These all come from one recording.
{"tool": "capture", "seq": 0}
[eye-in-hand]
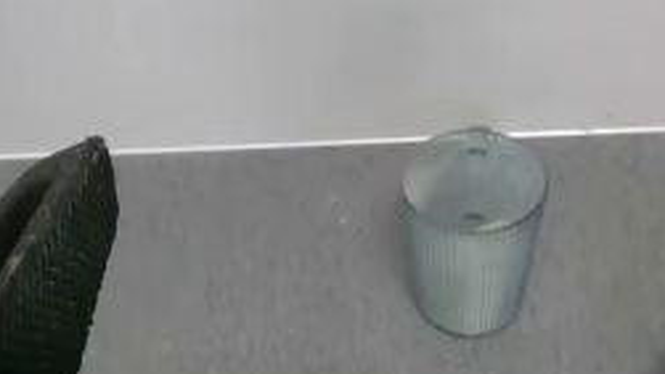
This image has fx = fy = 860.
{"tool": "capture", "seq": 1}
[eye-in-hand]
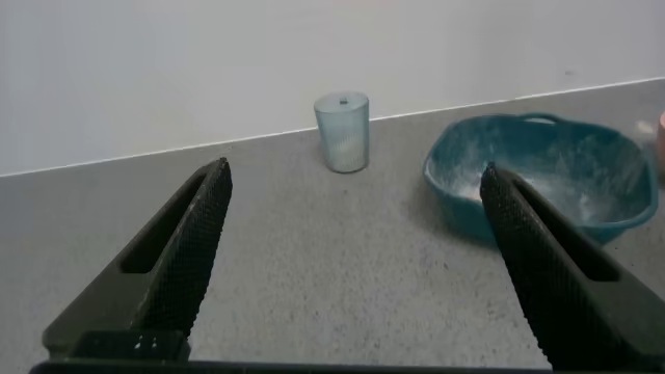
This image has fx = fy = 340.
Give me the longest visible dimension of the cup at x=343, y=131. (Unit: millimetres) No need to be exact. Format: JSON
{"value_mm": 134}
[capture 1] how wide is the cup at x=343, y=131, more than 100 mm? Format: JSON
{"value": false}
